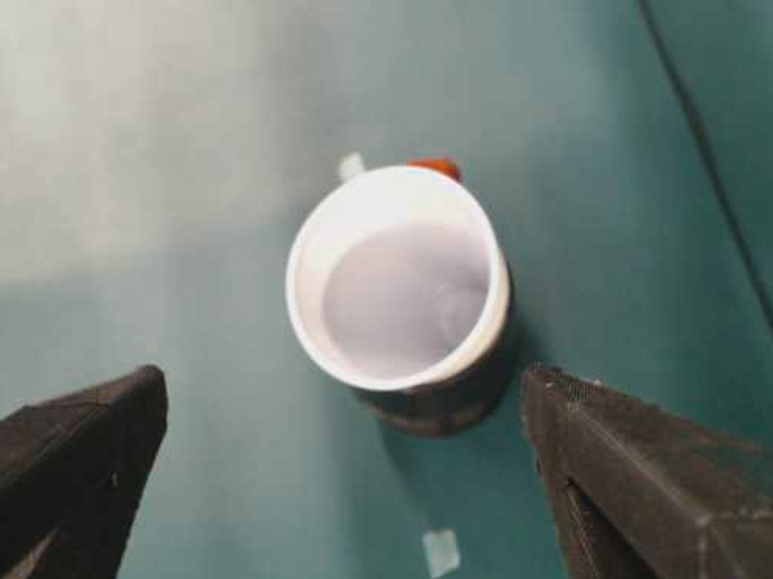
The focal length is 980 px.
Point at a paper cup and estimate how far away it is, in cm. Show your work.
Position in the image: (399, 278)
Opposite edges: (377, 168), (421, 433)
Apparent size = sqrt((421 - 377)**2 + (433 - 168)**2) = 269 px
Physical size ~ 9.9 cm
Depth = focal length * physical size / apparent size = 980 * 9.9 / 269 = 36.1 cm
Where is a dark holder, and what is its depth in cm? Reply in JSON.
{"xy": [458, 402], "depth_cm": 34.4}
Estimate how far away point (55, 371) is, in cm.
44.3
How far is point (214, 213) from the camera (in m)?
0.46
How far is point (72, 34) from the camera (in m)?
0.52
